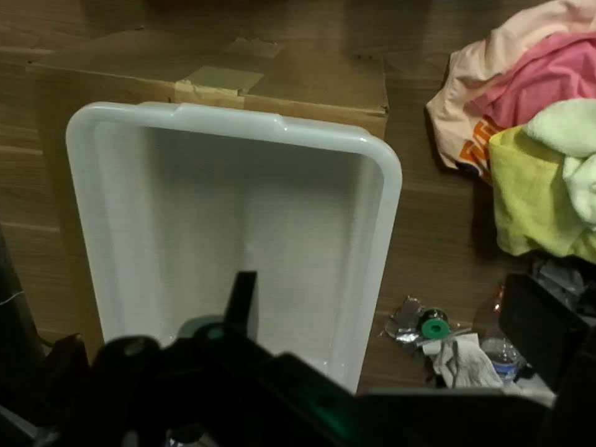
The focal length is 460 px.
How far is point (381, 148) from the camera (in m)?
0.336
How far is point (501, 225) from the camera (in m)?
0.655
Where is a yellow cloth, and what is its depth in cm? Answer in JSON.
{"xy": [537, 221], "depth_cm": 61.5}
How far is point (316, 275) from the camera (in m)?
0.508
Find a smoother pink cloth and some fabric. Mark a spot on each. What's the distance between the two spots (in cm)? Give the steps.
Smoother pink cloth: at (570, 66), depth ≈ 56.4 cm
Fabric: at (485, 59), depth ≈ 59.6 cm
Difference across the image ≈ 9.5 cm
Depth difference = 59.6 − 56.4 = 3.2 cm
Distance = √(difference across the image² + depth difference²) = √(9.5² + 3.2²) = 10.0 cm
